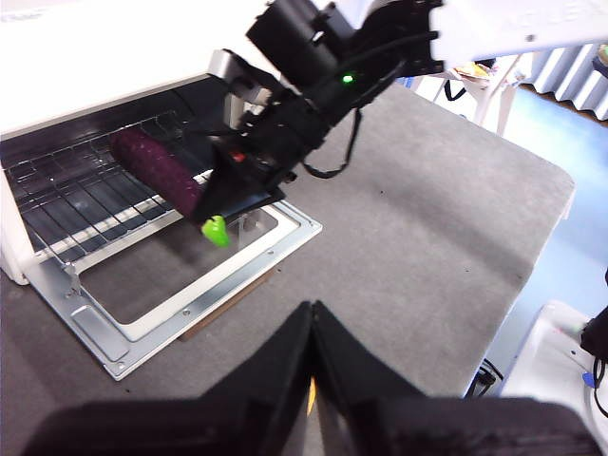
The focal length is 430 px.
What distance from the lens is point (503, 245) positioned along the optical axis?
66.6cm

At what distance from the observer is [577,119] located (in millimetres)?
2848

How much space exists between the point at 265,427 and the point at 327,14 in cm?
32.3

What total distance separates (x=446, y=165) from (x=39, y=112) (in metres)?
0.647

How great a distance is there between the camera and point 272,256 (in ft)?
1.660

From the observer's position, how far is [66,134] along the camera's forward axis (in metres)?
0.563

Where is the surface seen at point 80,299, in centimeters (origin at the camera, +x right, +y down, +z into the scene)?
(-22.5, 6.9, 42.3)

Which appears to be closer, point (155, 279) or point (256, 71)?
point (256, 71)

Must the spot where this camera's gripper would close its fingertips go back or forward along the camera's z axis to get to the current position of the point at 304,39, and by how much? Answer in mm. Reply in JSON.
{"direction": "forward", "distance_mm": 208}

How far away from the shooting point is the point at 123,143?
0.489 meters

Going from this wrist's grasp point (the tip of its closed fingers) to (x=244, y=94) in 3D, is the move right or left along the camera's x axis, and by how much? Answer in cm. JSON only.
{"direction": "left", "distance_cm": 5.9}

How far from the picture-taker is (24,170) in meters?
0.529

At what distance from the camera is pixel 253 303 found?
510 millimetres

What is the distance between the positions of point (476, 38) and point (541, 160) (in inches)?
26.75

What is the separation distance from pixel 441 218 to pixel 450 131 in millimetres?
289

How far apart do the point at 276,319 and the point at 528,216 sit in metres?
0.487

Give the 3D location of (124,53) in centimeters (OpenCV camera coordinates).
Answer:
(-19.5, -18.3, 45.3)

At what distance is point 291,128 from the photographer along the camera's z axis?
35.6 centimetres

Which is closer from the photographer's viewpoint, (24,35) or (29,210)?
(24,35)

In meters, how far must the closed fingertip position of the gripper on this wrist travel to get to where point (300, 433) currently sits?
0.028

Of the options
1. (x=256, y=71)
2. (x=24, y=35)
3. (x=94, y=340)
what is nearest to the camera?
(x=256, y=71)

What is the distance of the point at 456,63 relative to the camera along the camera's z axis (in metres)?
0.307

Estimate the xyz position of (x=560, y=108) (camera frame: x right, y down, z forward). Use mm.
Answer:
(1669, -805, 2910)

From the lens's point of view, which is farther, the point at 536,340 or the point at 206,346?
the point at 536,340

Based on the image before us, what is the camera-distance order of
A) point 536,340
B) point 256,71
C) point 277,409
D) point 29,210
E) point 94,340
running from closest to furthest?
point 277,409, point 256,71, point 94,340, point 29,210, point 536,340

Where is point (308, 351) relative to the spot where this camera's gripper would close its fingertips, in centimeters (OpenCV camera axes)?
(-0.2, 0.1, -1.5)

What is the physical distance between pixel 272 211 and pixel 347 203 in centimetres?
14.9
